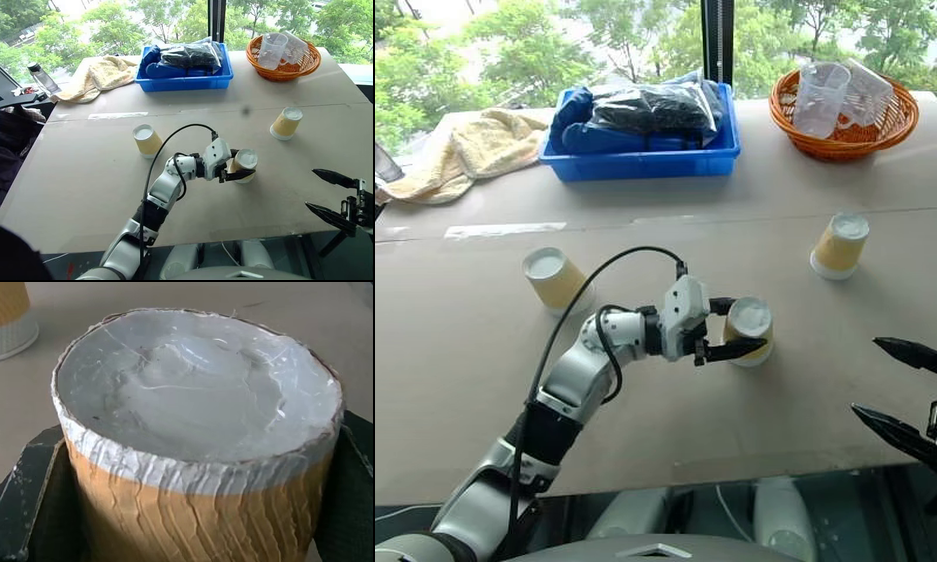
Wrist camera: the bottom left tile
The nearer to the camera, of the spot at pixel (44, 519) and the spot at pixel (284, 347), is the spot at pixel (44, 519).
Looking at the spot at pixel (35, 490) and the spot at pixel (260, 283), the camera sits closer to the spot at pixel (35, 490).
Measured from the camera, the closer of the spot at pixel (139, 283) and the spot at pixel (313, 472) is the spot at pixel (313, 472).
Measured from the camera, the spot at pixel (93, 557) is 0.077 m away.
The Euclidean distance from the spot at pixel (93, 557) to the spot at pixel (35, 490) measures 0.018 m.
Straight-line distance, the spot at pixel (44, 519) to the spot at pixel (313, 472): 0.045 m.
